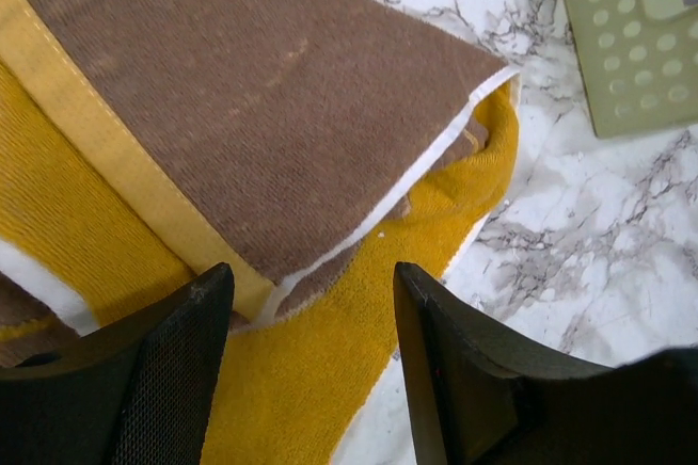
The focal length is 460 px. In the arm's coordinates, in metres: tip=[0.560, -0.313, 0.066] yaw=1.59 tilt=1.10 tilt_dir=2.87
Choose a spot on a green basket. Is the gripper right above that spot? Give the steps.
Green basket: pixel (678, 35)
Going straight down, the gripper lands at: (290, 273)
Gap right in the image: about 0.207 m
Gap up in the image: about 0.127 m
Image right, in the arm's axes = (cos(yaw), sin(yaw)) = (cos(1.59), sin(1.59)) = (-0.019, 1.000)
Image up, in the arm's axes = (-sin(yaw), cos(yaw)) = (-1.000, -0.019)
Move = gap right * image right + gap up * image up = 0.207 * (-0.019, 1.000) + 0.127 * (-1.000, -0.019) = (-0.131, 0.205) m
Goal = tip + move = (0.560, -0.313) + (-0.131, 0.205) = (0.429, -0.108) m
Length of the move = sqrt((-0.131)^2 + 0.205^2) = 0.243 m
Lined up (within 0.02 m)? 0.243 >= 0.02, so no
